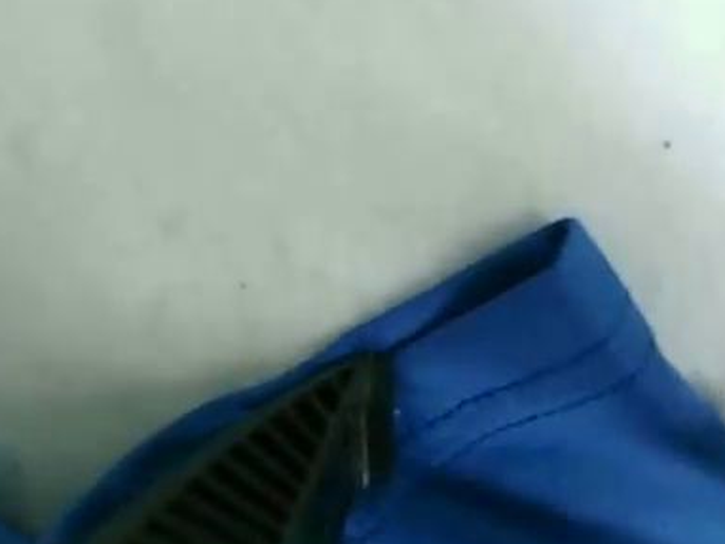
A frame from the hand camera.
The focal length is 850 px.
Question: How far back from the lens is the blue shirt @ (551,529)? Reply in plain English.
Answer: Seen from the camera, the blue shirt @ (551,529) lies at a depth of 122 mm.

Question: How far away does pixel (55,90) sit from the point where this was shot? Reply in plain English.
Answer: Measured from the camera, pixel (55,90) is 113 mm away.

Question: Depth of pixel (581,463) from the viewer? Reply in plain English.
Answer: The range from the camera to pixel (581,463) is 118 mm.

